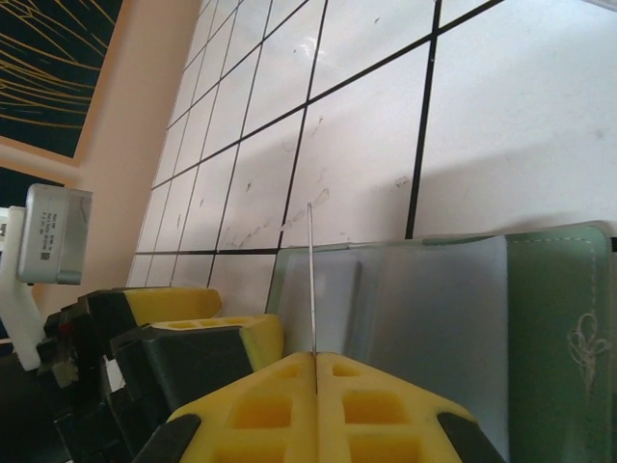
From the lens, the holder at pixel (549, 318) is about 4.1 in away.
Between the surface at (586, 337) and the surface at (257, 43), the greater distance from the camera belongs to the surface at (257, 43).
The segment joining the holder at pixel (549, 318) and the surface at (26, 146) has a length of 26.5 in.
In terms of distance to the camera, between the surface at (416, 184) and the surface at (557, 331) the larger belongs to the surface at (416, 184).
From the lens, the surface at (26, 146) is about 21.7 in away.
